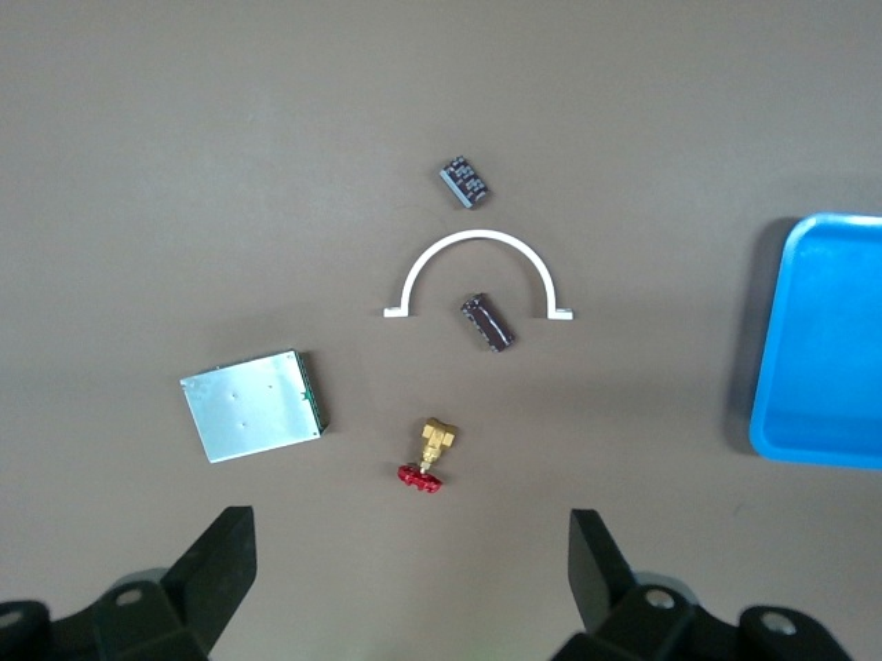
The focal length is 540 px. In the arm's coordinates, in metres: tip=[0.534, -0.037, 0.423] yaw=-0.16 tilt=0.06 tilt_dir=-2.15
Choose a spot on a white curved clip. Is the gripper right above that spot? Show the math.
White curved clip: at (556, 313)
Where the gripper would land: (445, 338)
Error right in the image ≈ 0.117 m
Error up in the image ≈ 0.029 m
Image right, in the arm's axes = (cos(yaw), sin(yaw)) = (cos(-0.16), sin(-0.16)) = (0.987, -0.159)
Image up, in the arm's axes = (-sin(yaw), cos(yaw)) = (0.159, 0.987)
Move = error right · image right + error up · image up = 0.117 · (0.987, -0.159) + 0.029 · (0.159, 0.987) = (0.120, 0.010) m
New position = tip + move = (0.534, -0.037) + (0.120, 0.010) = (0.654, -0.027) m
Distance to move = √(0.120² + 0.010²) = 0.120 m
Lined up (within 0.02 m)? 0.120 ≥ 0.02, so no
